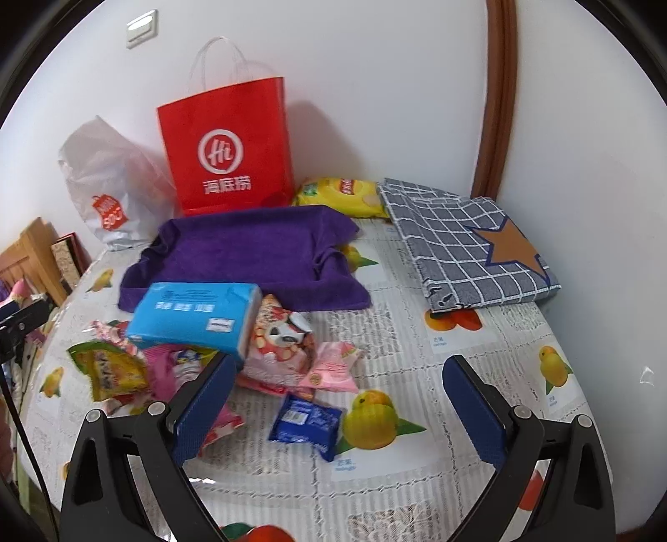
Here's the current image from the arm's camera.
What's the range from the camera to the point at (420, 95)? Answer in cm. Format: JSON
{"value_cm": 42}

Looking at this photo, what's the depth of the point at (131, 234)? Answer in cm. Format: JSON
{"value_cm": 41}

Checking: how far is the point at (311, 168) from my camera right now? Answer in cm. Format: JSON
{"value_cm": 52}

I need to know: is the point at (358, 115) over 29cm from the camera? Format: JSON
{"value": true}

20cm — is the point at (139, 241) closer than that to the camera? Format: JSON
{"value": false}

